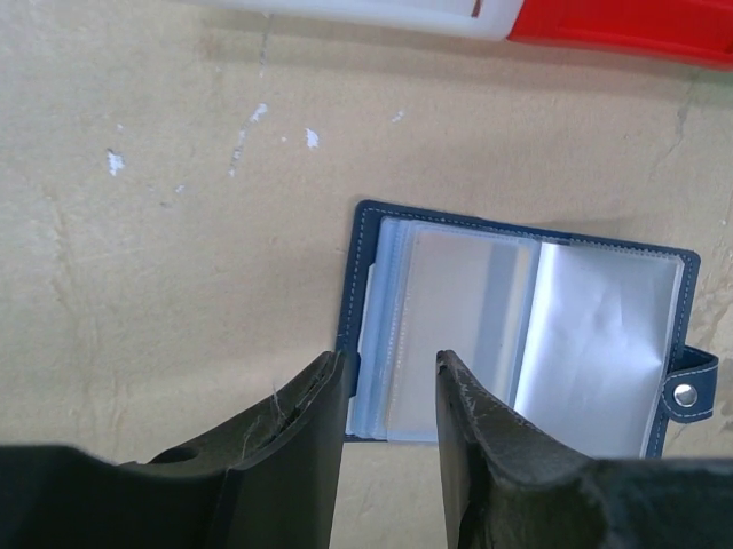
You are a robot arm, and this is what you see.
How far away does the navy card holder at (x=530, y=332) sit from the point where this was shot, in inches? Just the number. 8.6
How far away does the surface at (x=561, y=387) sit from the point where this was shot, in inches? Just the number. 8.5
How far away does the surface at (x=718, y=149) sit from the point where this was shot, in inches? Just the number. 9.6
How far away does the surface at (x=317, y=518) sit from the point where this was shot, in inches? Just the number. 4.0
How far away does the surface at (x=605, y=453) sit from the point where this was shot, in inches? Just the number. 8.0
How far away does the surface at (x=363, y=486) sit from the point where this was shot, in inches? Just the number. 8.8
